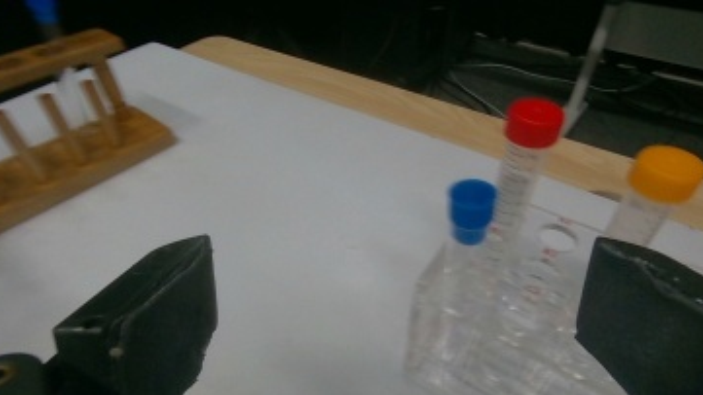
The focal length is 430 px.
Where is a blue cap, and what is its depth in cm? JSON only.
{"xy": [474, 193], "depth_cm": 14.3}
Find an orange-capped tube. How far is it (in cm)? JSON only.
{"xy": [668, 172], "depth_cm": 14.2}
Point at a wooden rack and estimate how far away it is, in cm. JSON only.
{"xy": [6, 189], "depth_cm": 30.9}
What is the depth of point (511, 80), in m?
1.750
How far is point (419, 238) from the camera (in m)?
0.290
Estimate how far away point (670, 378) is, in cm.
7.1
